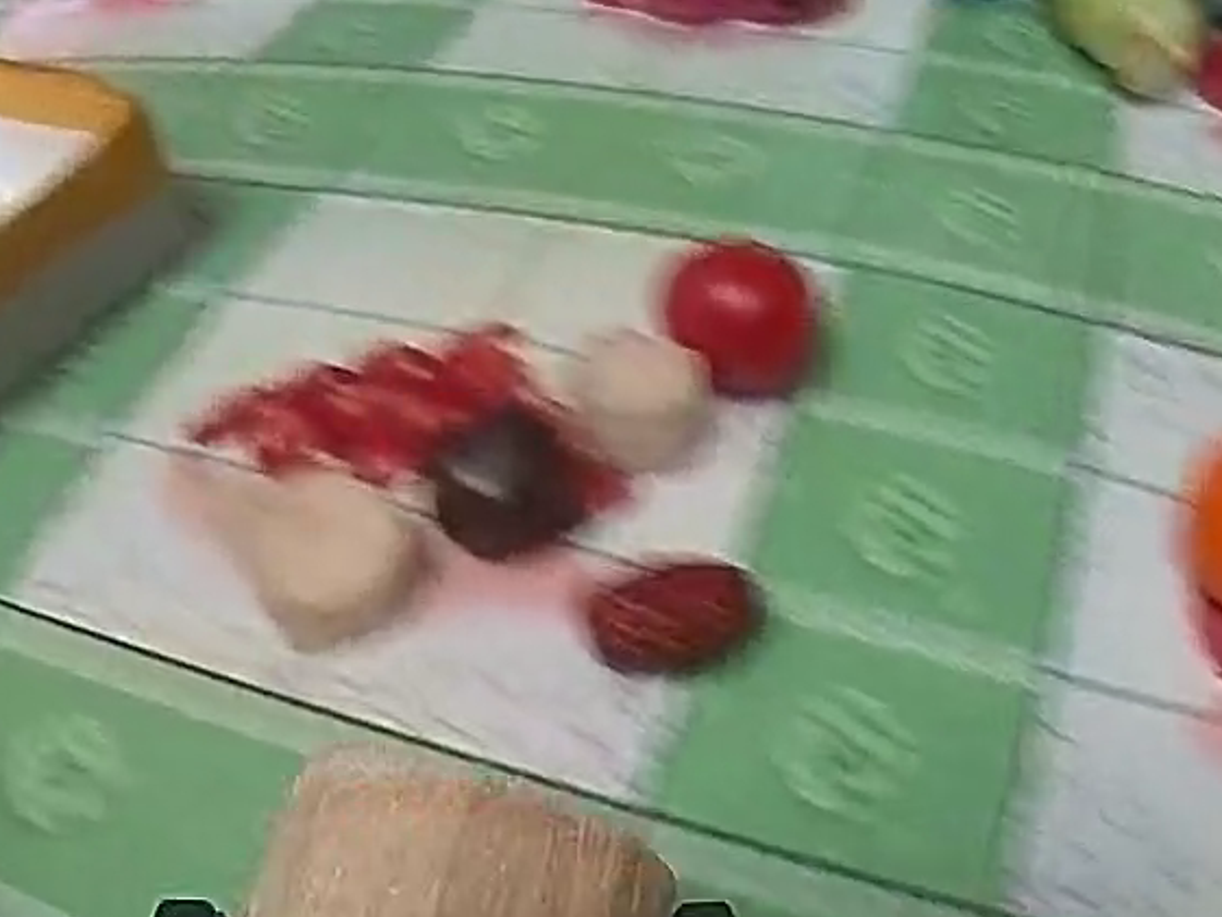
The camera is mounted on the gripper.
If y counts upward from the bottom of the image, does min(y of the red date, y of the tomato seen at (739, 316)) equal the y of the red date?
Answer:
Yes
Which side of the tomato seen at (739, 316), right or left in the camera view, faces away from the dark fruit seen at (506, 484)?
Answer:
Right
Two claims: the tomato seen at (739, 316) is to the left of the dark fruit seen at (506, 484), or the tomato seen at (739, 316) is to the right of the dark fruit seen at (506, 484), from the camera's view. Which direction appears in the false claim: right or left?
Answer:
Left
